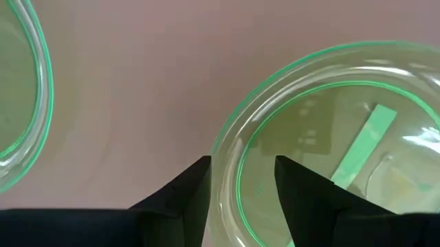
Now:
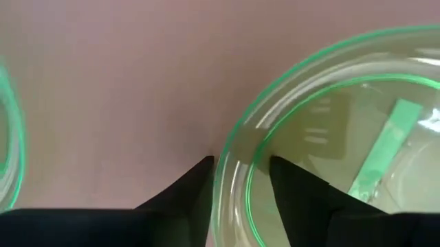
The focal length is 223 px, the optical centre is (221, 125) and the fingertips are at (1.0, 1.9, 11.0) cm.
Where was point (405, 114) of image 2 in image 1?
[382, 118]
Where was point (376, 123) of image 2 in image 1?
[356, 123]
